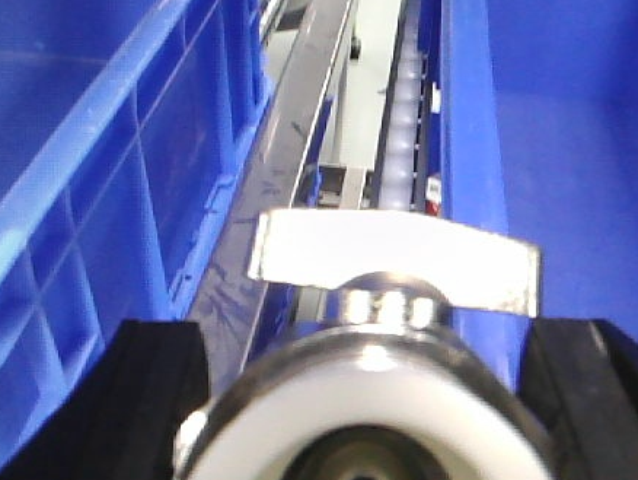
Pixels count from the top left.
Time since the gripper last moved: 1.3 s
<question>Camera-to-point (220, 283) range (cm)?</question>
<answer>37.6 centimeters</answer>
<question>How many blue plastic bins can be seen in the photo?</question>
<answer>There are two blue plastic bins.</answer>
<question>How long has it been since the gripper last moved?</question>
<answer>1.3 seconds</answer>
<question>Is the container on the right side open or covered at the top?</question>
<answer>It is open at the top.</answer>
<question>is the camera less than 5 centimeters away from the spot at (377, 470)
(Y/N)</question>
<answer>N</answer>
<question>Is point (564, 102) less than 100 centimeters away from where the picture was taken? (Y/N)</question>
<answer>Y</answer>
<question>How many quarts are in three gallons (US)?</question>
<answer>12 quarts</answer>
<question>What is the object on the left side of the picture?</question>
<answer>It is a blue plastic bin with a ribbed outer wall.</answer>
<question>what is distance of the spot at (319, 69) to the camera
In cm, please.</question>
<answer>55.2 centimeters</answer>
